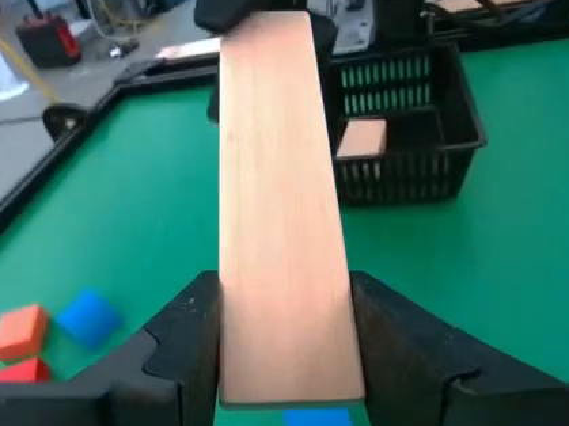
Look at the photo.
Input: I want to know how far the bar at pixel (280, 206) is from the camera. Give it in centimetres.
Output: 10.6
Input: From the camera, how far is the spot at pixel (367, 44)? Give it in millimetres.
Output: 494
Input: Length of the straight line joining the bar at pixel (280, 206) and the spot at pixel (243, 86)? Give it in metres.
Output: 0.042
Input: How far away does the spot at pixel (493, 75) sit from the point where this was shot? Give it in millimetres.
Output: 421
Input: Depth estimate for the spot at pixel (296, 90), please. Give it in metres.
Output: 0.126
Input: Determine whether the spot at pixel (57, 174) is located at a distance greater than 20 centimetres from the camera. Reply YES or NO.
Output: YES.
